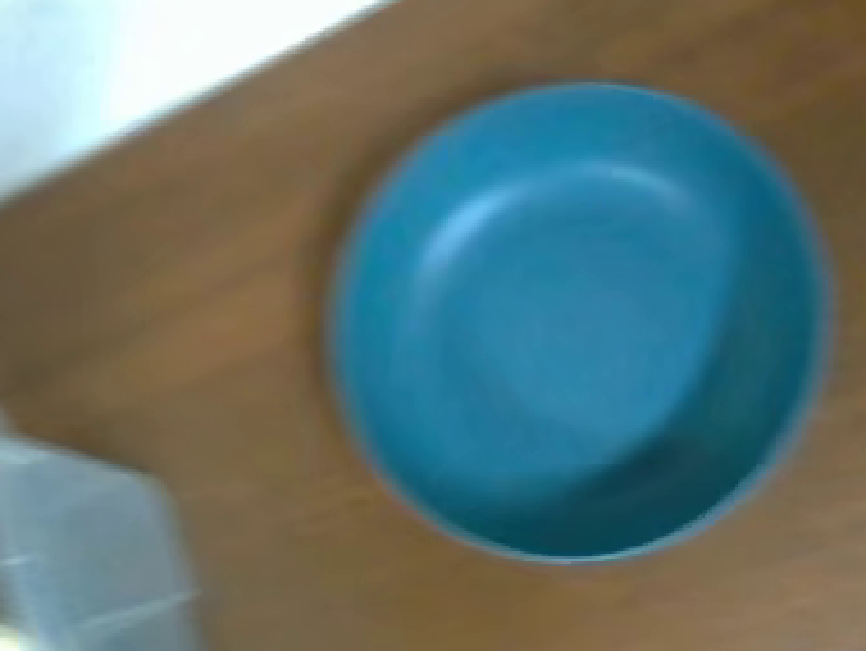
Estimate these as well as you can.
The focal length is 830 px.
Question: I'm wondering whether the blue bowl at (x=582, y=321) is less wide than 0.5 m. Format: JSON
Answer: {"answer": true}

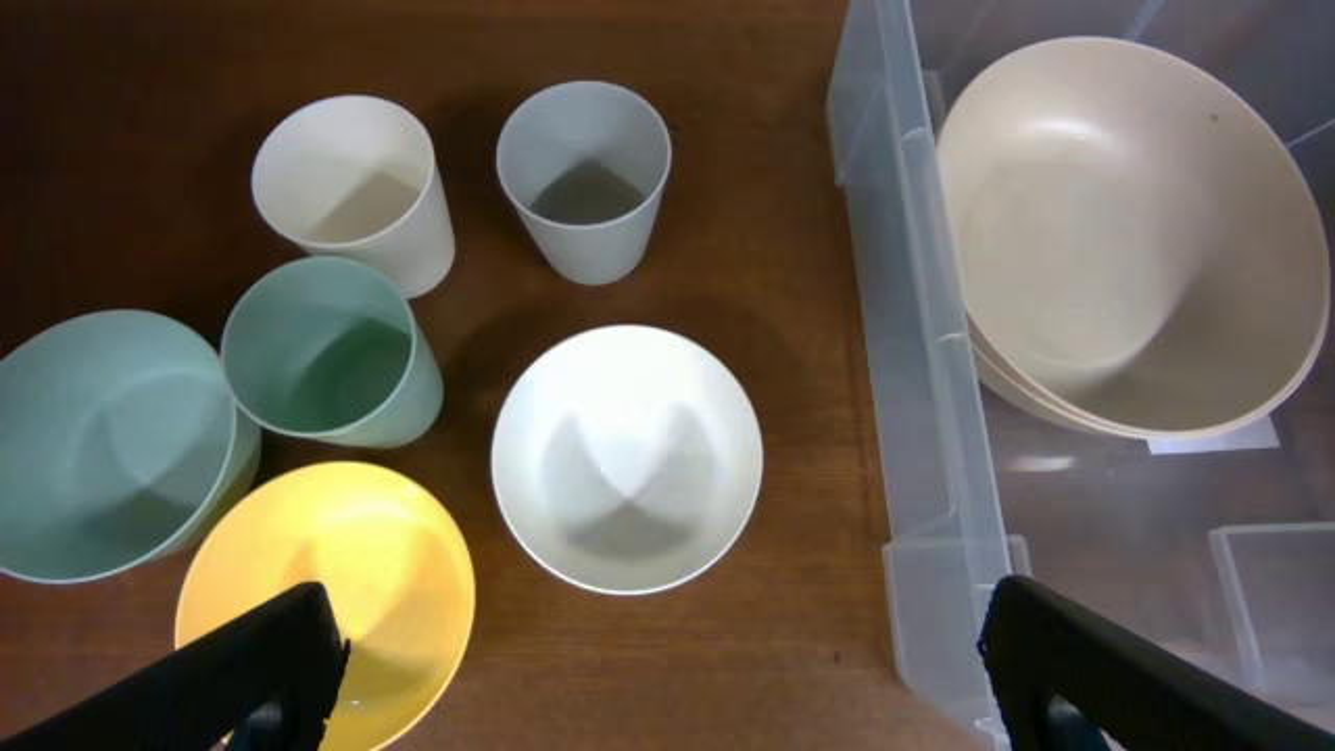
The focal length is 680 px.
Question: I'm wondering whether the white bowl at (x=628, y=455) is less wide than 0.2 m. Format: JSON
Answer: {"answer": true}

